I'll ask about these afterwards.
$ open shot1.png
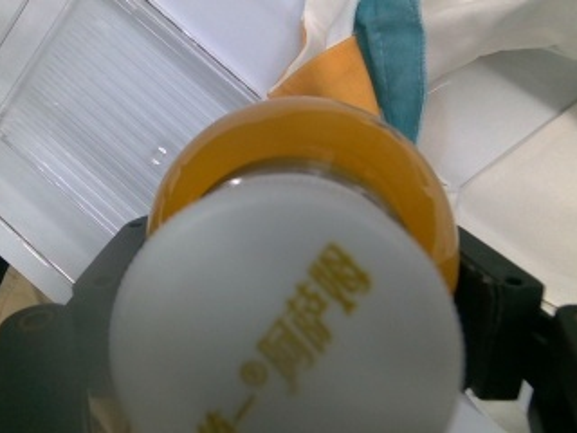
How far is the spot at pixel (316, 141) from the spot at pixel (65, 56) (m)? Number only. 0.290
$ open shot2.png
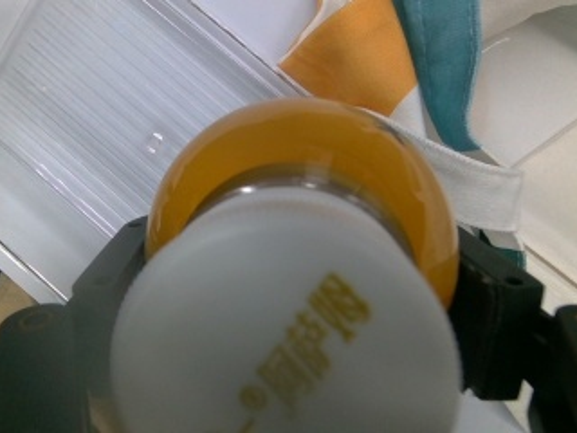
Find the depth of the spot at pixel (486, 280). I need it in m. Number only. 0.079
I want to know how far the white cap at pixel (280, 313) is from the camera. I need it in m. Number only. 0.055
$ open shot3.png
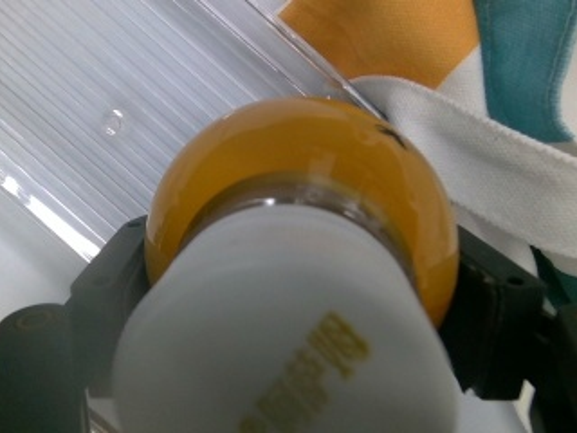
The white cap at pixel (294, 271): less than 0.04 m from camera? No.
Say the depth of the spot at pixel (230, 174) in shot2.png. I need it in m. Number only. 0.075
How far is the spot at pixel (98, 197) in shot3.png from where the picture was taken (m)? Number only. 0.208
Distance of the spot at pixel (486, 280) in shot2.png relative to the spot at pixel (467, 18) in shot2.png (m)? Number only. 0.109
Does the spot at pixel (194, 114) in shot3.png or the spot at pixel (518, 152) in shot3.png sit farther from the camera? spot at pixel (194, 114) in shot3.png
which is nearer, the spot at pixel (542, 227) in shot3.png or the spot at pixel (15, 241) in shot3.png spot at pixel (542, 227) in shot3.png
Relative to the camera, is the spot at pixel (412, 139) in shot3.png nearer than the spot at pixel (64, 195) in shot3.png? Yes.
